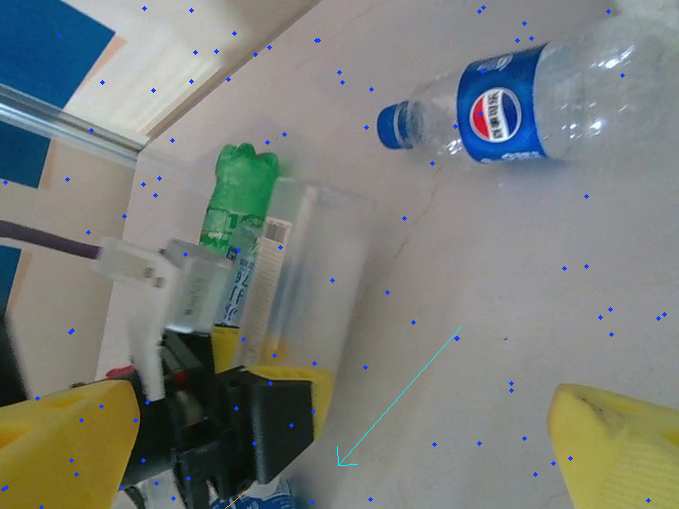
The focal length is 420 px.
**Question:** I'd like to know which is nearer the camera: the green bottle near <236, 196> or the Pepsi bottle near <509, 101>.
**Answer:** the Pepsi bottle

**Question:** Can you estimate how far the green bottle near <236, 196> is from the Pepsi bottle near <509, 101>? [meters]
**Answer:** 0.253 meters

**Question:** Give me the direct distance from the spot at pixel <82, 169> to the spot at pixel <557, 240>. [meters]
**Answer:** 0.813 meters

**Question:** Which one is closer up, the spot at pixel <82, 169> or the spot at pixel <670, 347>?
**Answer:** the spot at pixel <670, 347>

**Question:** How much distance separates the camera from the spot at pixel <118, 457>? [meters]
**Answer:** 0.088 meters

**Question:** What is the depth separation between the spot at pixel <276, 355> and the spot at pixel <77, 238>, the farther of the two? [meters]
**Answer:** 0.481 meters

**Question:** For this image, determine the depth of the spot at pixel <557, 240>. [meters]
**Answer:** 0.226 meters

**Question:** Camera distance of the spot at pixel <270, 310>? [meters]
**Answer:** 0.253 meters

